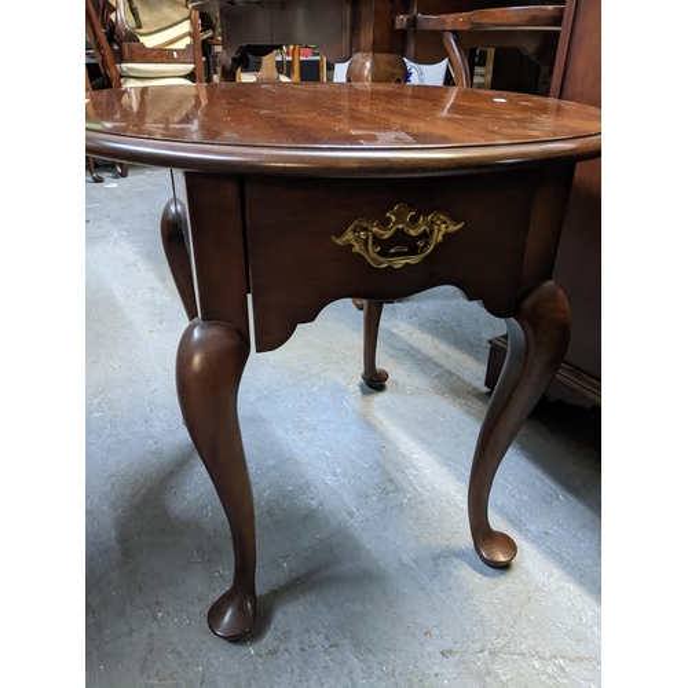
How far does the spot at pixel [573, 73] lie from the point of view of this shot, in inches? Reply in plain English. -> About 49.1 inches.
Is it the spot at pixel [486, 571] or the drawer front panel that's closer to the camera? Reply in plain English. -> That would be the drawer front panel.
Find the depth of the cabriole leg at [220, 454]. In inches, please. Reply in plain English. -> 36.0 inches from the camera.
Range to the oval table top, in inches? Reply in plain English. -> Somewhere near 32.7 inches.
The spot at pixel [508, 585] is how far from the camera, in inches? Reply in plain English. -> Maybe 44.9 inches.
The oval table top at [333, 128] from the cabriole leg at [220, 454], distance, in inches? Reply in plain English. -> They're about 15.0 inches apart.
